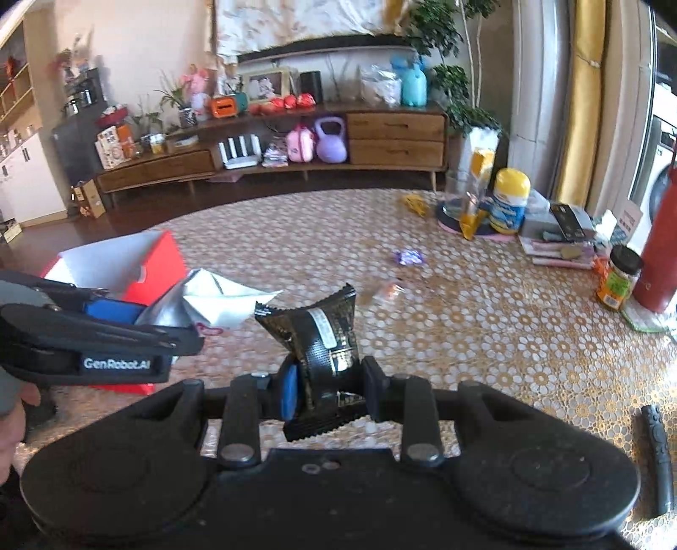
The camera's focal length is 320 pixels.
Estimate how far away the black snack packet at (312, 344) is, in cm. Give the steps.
True span ≈ 4.8 cm
Edge pixels: (305, 306), (327, 413)
Span in the image = √((327 − 305)² + (413 − 306)²) = 109 px
Distance = focal length × true span ÷ span in the image = 320 × 4.8 ÷ 109 = 14.1 cm
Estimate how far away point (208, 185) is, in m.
2.05
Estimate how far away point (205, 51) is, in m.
1.39
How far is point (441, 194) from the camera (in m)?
0.63
